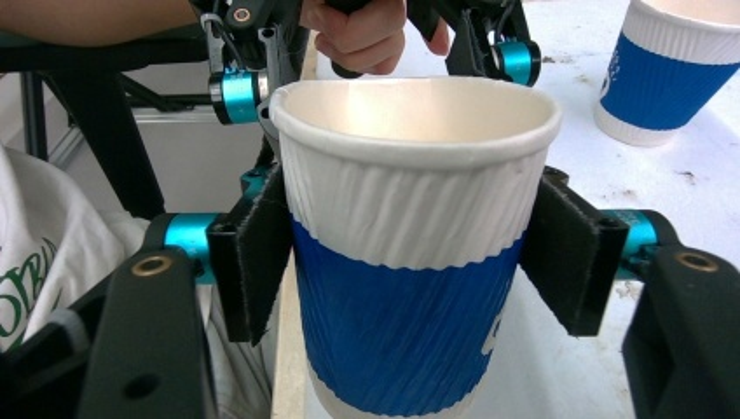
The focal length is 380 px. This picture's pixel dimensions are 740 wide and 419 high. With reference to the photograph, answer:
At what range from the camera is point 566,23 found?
1.367ft

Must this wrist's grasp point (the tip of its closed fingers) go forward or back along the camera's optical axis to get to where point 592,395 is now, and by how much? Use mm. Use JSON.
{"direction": "forward", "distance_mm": 56}

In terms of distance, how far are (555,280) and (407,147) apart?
5.1cm

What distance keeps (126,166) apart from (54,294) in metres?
0.295

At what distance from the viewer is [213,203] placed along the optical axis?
1141mm

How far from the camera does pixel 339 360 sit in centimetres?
8.9

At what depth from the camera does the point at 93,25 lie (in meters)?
0.315

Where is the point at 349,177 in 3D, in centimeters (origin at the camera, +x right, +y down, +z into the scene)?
(-0.3, -0.5, 6.5)

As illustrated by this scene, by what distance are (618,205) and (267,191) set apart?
9.38 inches

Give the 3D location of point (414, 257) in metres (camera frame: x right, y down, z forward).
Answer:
(0.008, 0.009, 0.071)

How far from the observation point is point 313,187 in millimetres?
72

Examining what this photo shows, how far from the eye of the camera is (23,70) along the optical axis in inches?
13.85

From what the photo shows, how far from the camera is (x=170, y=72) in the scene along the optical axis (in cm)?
161.5

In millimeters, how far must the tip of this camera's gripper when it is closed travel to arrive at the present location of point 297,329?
110

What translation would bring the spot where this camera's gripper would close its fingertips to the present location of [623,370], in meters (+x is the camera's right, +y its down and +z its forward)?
(0.109, 0.069, 0.062)

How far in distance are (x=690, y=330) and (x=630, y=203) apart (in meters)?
0.224

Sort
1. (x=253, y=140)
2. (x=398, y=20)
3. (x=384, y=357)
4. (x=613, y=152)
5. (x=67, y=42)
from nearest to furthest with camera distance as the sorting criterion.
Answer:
(x=384, y=357) → (x=398, y=20) → (x=613, y=152) → (x=67, y=42) → (x=253, y=140)

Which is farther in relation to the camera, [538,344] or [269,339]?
[269,339]

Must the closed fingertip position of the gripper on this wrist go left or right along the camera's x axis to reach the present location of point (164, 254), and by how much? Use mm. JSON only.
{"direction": "left", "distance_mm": 48}

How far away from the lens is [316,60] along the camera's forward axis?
378 millimetres

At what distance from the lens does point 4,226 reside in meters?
0.214

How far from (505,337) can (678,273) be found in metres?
0.135

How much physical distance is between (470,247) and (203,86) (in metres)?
1.694

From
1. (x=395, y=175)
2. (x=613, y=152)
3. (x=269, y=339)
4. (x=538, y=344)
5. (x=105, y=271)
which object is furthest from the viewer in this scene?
(x=269, y=339)

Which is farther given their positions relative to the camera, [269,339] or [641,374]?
[269,339]

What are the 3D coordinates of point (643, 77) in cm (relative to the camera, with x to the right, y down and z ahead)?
(17.9, -8.6, 24.6)
